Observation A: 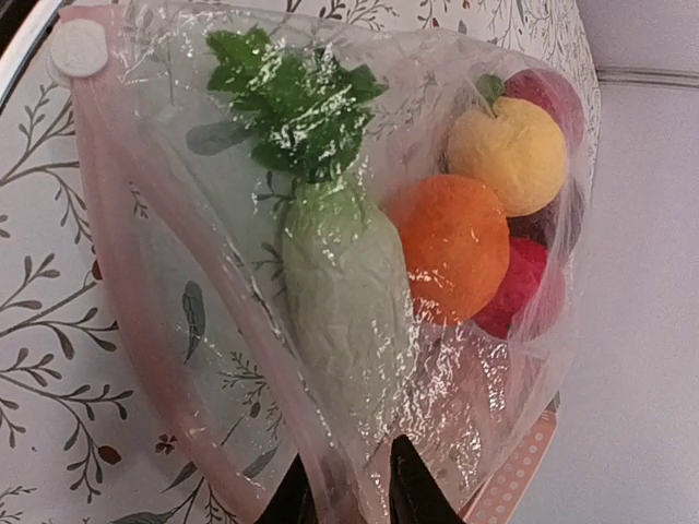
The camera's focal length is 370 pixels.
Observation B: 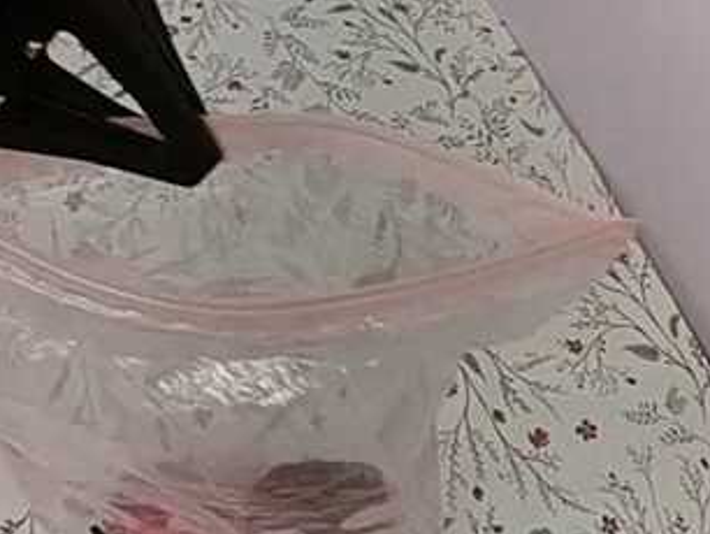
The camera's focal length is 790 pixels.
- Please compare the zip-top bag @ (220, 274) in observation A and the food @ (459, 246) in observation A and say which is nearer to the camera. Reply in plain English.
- The zip-top bag is in front.
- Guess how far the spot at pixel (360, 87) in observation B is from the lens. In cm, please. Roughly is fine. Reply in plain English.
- Its depth is about 71 centimeters.
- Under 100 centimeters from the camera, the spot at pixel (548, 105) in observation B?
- Yes
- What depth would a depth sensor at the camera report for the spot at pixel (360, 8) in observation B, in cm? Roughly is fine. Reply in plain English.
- 77 centimeters, roughly.
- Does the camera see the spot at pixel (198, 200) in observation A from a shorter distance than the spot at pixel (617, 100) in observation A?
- Yes
